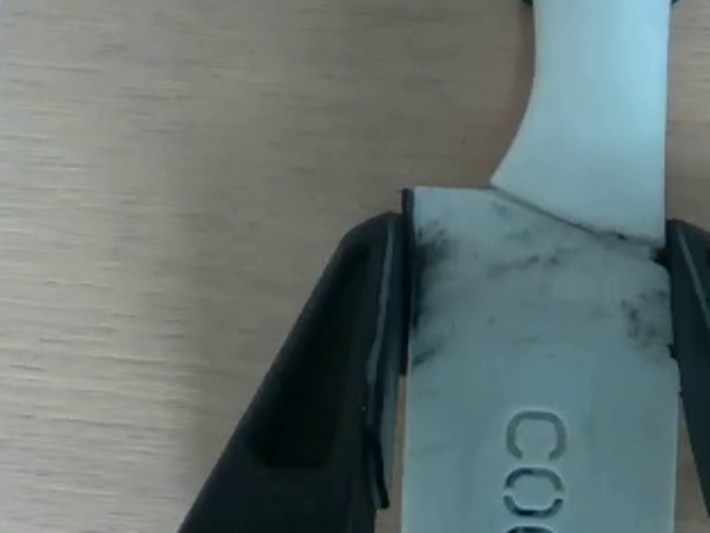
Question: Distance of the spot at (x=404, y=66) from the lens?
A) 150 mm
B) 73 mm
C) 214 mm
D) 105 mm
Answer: A

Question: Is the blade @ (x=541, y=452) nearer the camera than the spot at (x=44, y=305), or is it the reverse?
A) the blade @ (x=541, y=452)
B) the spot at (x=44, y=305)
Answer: A

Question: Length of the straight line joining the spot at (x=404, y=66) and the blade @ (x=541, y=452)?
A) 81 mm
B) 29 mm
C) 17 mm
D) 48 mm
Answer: A

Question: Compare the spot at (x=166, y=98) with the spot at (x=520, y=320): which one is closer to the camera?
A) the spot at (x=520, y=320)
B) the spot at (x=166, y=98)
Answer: A

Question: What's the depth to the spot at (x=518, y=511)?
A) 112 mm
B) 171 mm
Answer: A

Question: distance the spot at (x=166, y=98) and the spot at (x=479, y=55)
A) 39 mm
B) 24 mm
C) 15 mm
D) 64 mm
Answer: D

